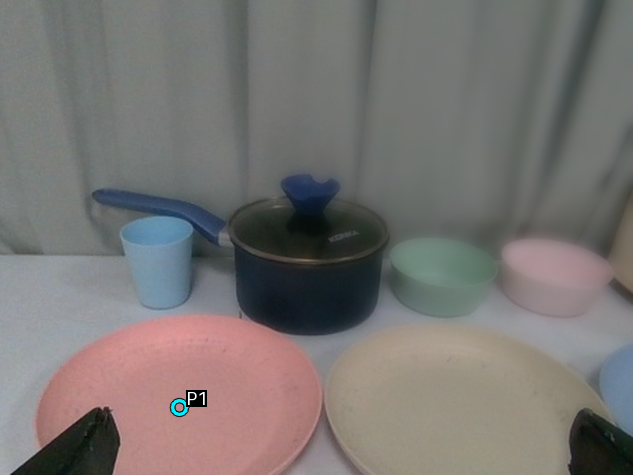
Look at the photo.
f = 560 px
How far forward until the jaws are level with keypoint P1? 28.7 cm
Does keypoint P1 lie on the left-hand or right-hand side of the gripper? Left
